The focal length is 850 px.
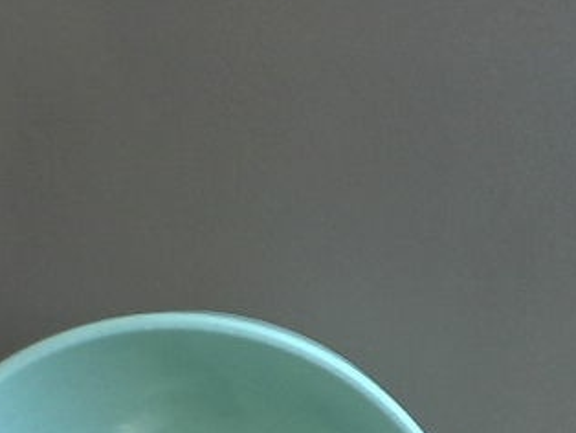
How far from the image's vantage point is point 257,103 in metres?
0.227

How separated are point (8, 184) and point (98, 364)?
61 millimetres

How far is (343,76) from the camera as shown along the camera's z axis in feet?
0.738

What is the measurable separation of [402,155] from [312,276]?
0.134 ft

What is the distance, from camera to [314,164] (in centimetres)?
22.8

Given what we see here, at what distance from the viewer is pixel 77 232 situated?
0.772 feet

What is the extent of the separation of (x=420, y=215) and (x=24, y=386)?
4.21 inches

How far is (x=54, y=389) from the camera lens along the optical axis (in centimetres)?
20.4

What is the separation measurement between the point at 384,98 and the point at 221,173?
0.049m

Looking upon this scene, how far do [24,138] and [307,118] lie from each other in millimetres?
77

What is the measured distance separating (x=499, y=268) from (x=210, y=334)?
8.2 cm

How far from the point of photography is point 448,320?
231 mm

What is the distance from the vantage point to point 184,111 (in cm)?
22.9

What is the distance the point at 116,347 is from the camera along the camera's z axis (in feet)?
0.659

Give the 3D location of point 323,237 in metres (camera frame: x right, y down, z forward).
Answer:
(0.010, 0.006, 0.231)

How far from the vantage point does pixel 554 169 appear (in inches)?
8.81

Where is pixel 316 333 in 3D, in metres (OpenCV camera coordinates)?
(0.008, 0.032, 0.234)

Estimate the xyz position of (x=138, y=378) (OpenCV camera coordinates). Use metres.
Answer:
(-0.038, 0.041, 0.220)
